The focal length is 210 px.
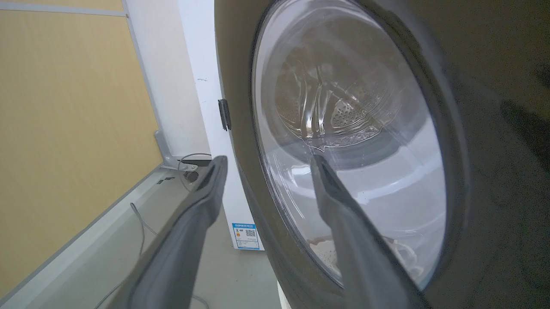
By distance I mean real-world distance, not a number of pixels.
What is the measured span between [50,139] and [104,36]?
433 mm

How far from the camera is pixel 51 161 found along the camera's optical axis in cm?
62.0

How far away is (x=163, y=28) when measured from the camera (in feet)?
2.894

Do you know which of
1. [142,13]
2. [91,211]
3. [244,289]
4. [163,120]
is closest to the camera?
[244,289]

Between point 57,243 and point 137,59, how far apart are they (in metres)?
0.771

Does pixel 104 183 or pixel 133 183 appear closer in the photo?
pixel 104 183

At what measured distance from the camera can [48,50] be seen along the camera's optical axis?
598 mm

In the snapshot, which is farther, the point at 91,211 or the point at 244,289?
the point at 91,211

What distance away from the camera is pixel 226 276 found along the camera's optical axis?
0.609 meters

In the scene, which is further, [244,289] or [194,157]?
[194,157]

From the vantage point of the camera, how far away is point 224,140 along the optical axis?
0.473 metres

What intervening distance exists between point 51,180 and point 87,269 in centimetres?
31.3

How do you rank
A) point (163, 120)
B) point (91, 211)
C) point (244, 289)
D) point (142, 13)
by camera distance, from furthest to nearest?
point (163, 120) > point (142, 13) > point (91, 211) > point (244, 289)

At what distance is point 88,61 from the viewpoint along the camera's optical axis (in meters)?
0.721

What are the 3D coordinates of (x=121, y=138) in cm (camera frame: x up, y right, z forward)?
(4.4, -63.3, 86.8)

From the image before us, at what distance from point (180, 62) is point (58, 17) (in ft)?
1.367

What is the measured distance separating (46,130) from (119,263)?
0.480 m

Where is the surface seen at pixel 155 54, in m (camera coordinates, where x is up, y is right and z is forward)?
(0.430, -0.532, 0.937)

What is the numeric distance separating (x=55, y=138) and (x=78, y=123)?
3.49 inches

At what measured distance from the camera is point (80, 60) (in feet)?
2.278

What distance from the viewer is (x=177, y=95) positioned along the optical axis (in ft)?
3.330

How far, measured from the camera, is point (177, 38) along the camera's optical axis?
2.937ft

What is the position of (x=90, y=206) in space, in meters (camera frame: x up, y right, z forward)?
(-0.209, -0.664, 0.739)
